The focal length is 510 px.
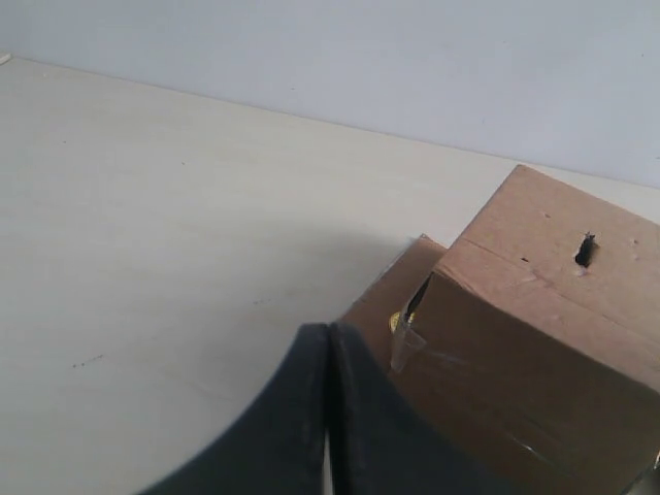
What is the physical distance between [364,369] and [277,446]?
0.091 ft

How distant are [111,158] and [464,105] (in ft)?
1.413

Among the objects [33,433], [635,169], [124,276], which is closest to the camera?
[33,433]

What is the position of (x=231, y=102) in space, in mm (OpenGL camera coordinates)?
(-126, 159, -663)

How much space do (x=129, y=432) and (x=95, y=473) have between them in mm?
26

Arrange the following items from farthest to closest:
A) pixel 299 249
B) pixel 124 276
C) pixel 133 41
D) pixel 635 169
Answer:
pixel 635 169
pixel 133 41
pixel 299 249
pixel 124 276

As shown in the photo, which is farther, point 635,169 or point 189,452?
point 635,169

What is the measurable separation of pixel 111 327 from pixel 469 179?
17.40 inches

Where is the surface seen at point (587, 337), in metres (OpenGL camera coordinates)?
(0.132, -0.057, -0.260)

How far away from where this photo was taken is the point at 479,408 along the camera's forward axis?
29.4 centimetres

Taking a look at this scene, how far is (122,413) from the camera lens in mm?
289

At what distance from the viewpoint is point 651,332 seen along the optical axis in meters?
0.272

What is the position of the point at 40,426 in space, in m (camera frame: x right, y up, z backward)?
(-0.153, -0.108, -0.274)

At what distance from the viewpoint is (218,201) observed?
0.475 metres

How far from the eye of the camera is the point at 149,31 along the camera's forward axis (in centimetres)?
61.3

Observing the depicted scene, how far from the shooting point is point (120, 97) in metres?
0.610

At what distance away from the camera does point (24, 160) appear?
46.8cm

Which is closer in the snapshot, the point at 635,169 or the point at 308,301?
the point at 308,301

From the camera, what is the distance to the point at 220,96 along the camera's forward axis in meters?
0.662

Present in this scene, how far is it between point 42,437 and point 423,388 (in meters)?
0.210

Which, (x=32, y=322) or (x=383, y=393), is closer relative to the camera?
(x=383, y=393)

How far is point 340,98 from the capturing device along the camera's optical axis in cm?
66.0

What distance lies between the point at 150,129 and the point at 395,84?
303 millimetres
